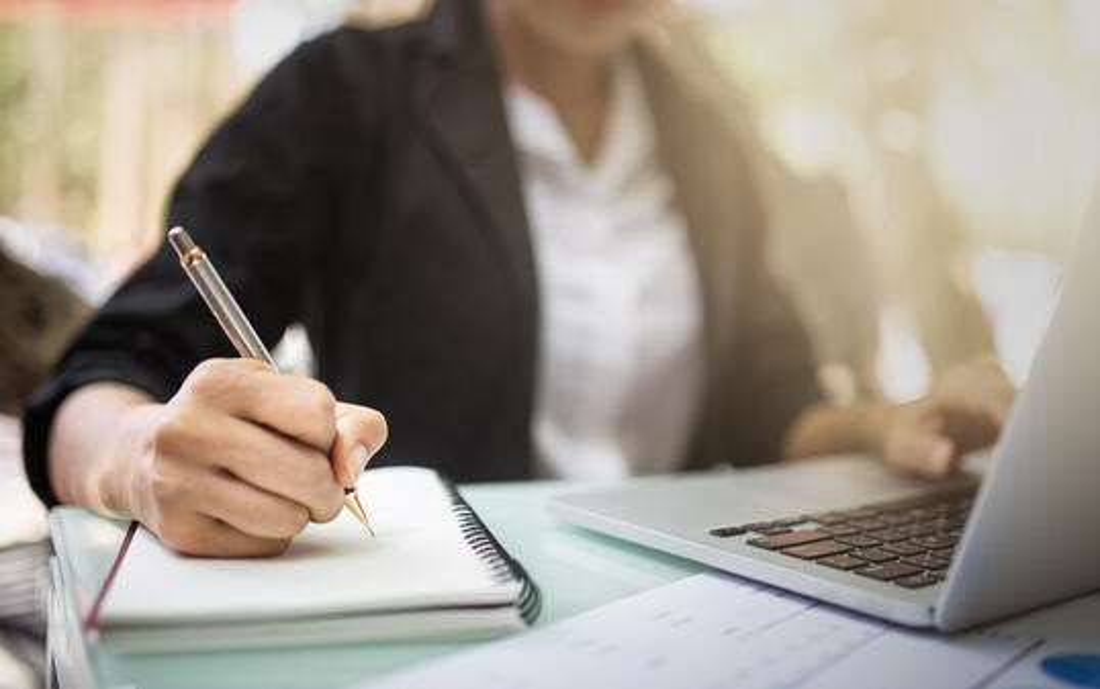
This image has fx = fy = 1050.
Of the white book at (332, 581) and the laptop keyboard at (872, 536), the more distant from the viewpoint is the laptop keyboard.
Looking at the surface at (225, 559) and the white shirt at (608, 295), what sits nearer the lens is the surface at (225, 559).
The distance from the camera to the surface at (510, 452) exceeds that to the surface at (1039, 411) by 0.511 metres.
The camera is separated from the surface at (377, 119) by 0.905 metres.
